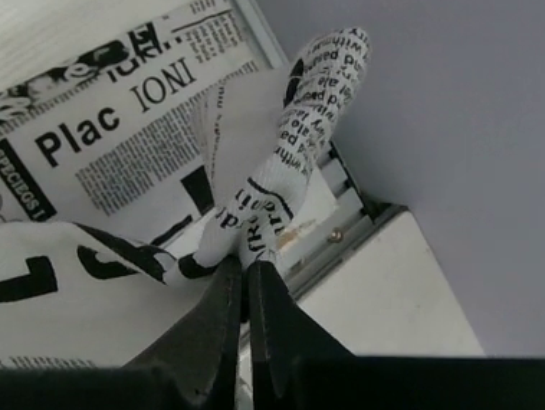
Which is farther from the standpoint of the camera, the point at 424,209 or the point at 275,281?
the point at 424,209

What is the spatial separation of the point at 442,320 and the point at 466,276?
0.06 meters

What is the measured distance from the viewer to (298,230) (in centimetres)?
44.3

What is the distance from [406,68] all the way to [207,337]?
311 mm

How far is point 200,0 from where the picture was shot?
382 mm

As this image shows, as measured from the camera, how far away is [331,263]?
18.16 inches

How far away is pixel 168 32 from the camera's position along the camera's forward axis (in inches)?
14.80

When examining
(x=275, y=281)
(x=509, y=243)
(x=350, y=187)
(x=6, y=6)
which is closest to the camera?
(x=275, y=281)

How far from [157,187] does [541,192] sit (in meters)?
0.24

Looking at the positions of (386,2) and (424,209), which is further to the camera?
(424,209)

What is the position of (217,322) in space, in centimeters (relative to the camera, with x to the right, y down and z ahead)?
(-1.0, 2.0, 9.9)

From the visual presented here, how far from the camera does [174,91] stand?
38.5 centimetres

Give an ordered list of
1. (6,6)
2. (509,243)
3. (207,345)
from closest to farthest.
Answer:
1. (207,345)
2. (6,6)
3. (509,243)

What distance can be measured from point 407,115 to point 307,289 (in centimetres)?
15.4

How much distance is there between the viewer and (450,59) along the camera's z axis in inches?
13.14

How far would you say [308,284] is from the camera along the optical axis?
45.4 cm

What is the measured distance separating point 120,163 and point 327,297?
0.19 metres

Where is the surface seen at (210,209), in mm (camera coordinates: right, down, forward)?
(-45, 3, 408)

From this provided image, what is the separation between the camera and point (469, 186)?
394mm

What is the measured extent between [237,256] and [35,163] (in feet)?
0.81

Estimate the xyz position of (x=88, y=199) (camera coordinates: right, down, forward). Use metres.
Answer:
(-0.120, -0.004, 0.364)

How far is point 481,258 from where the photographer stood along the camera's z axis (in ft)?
1.44

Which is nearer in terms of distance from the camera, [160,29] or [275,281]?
[275,281]
